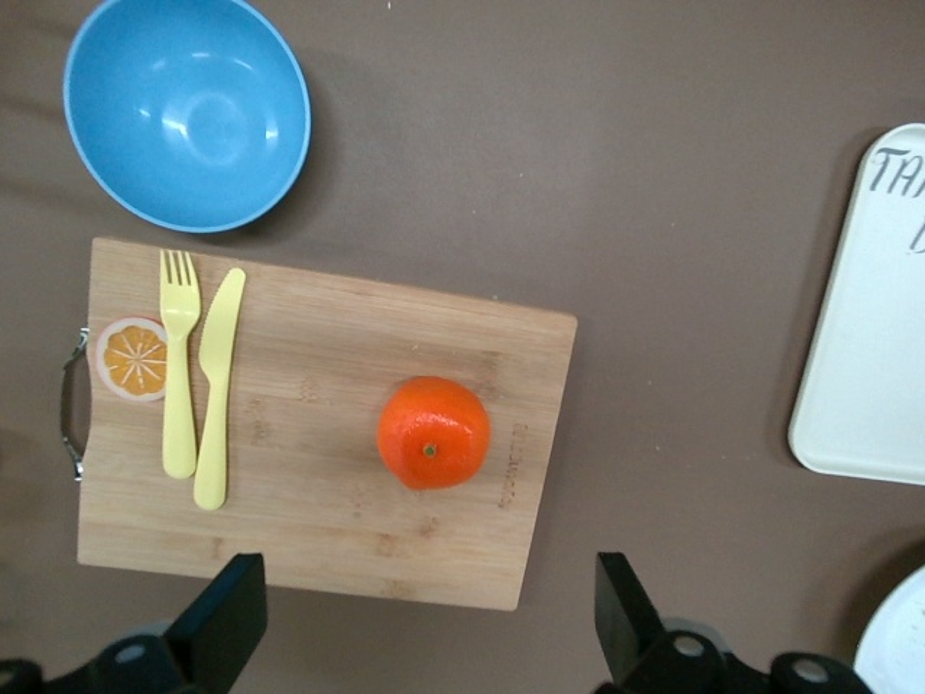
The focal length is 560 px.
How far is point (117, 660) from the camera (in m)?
0.10
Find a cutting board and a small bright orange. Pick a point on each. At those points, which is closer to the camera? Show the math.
Cutting board: pixel (328, 343), depth ~ 38.6 cm
Small bright orange: pixel (435, 427), depth ~ 34.6 cm
Compare the depths: 34.6 < 38.6
Answer: small bright orange
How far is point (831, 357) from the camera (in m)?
0.43
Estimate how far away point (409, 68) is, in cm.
37.1
